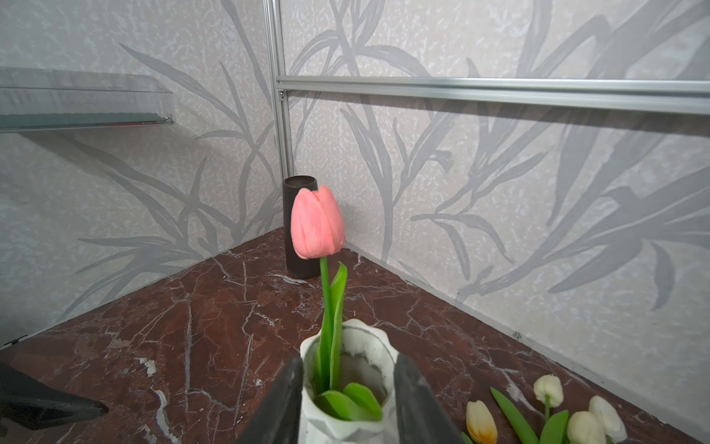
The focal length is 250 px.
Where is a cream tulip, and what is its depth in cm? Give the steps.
Position in the image: (479, 418)
Edge pixels: (466, 425), (493, 421)
Span in the image = √((493 − 466)² + (425 − 421)²) = 27 px
Actual span ≈ 3.5 cm
Distance = focal length × actual span / span in the image = 250 × 3.5 / 27 = 32.4 cm
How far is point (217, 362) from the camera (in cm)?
41.7
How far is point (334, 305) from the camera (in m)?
0.18
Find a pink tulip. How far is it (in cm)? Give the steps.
Position in the image: (316, 219)
Edge pixels: (291, 225), (342, 218)
Span in the image = √((342 − 291)² + (225 − 218)²) = 51 px
Actual span ≈ 3.5 cm
Distance = focal length × actual span / span in the image = 250 × 3.5 / 51 = 17.2 cm
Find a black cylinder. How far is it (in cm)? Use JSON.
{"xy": [301, 267], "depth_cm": 58.1}
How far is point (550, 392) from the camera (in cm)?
35.8
